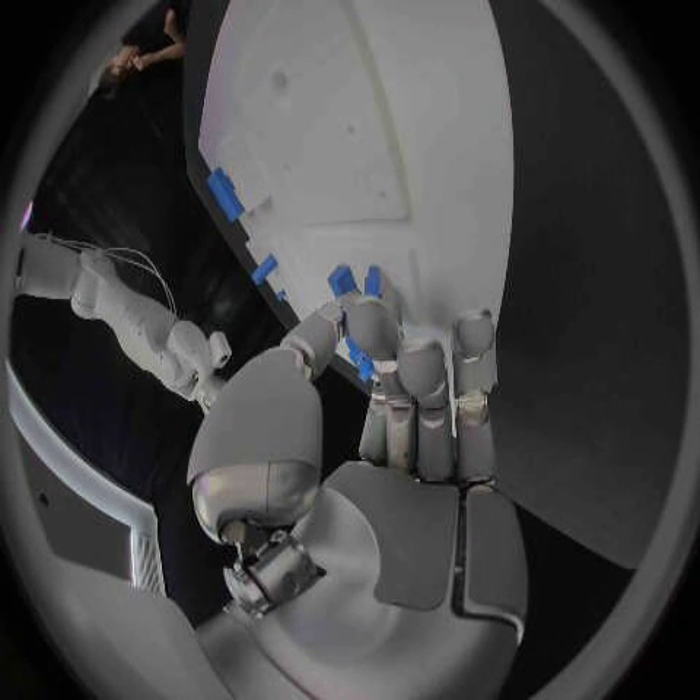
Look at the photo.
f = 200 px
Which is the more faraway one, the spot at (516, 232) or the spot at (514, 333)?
The spot at (514, 333)
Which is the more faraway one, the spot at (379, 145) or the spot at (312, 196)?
The spot at (312, 196)
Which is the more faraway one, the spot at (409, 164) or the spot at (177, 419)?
The spot at (177, 419)
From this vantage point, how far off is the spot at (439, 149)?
2.5 inches
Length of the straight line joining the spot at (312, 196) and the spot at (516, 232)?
4.9 inches
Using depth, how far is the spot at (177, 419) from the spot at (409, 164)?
57.5 inches
